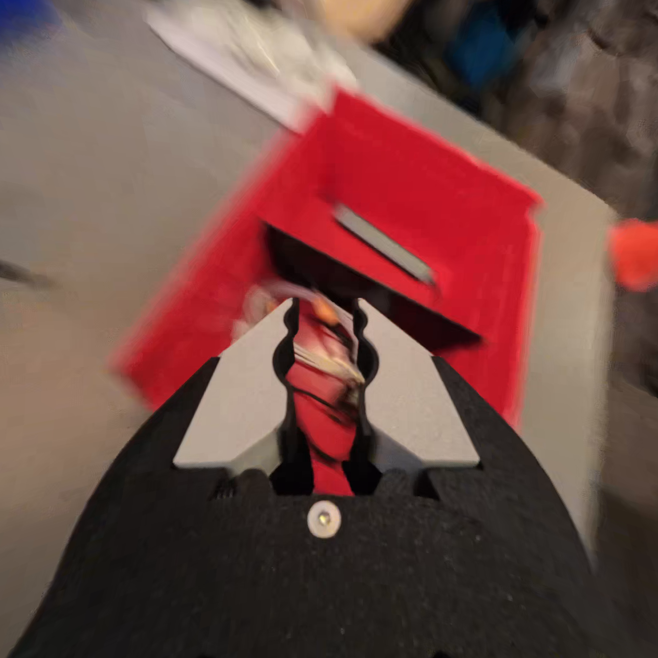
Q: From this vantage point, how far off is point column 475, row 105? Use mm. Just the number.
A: 1571
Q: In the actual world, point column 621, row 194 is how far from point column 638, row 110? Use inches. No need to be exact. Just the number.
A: 44
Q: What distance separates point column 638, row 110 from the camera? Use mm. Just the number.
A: 2103
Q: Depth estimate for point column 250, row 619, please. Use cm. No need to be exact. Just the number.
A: 4
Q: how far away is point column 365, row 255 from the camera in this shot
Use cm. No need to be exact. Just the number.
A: 31
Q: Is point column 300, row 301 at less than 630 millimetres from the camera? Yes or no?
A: Yes
